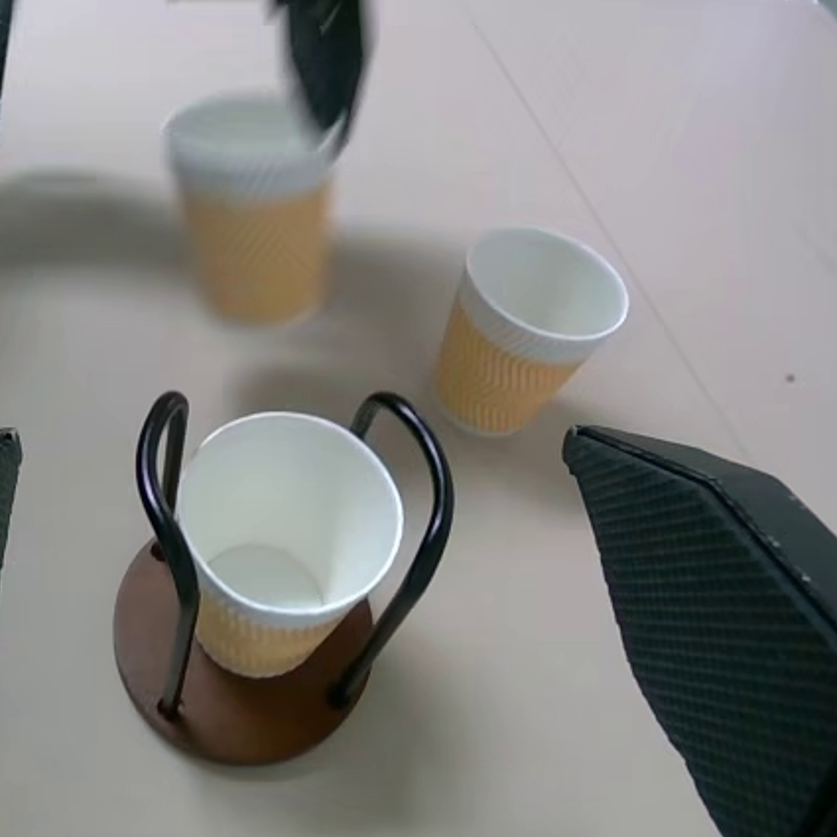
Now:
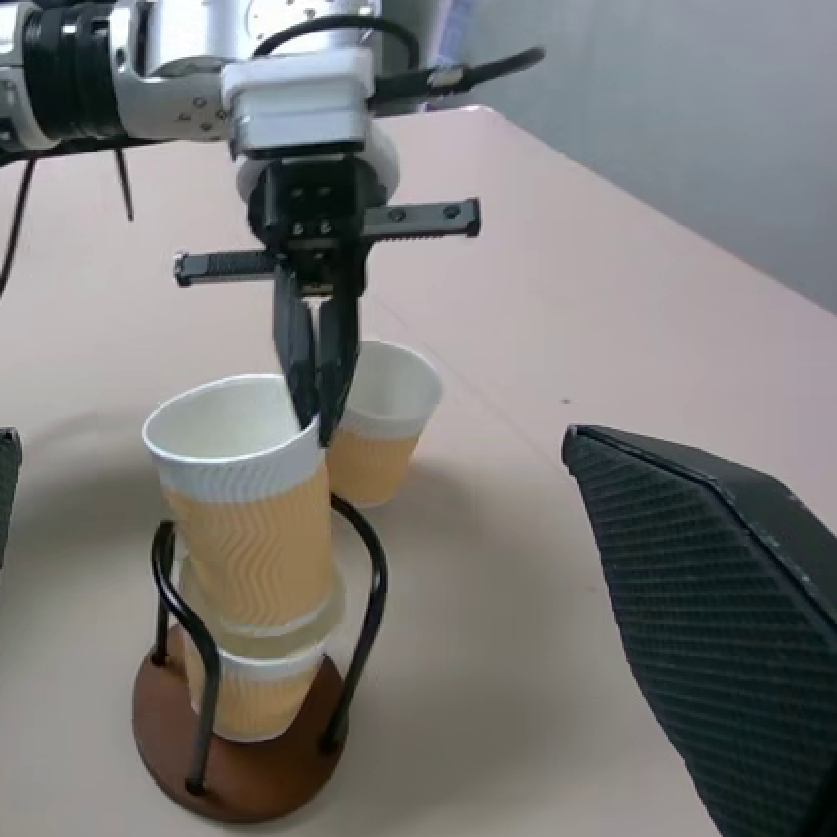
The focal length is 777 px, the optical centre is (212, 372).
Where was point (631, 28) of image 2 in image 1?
out of view
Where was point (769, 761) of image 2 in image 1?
on the gripper
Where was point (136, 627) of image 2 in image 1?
hidden
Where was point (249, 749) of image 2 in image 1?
[242, 683]
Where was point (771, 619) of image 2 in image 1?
on the gripper
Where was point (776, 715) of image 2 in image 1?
on the gripper
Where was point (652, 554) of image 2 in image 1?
on the gripper
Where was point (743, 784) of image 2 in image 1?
on the gripper
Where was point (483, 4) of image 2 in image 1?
out of view
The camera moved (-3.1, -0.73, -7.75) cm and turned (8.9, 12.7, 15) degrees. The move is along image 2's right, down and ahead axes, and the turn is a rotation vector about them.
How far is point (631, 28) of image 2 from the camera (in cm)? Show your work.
Same point in image 1: out of view, so can't triangulate
Depth by eye ≈ 101.3 cm
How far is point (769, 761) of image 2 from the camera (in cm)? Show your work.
Same point in image 1: it moves with the camera, so can't triangulate
Depth by eye ≈ 6.7 cm
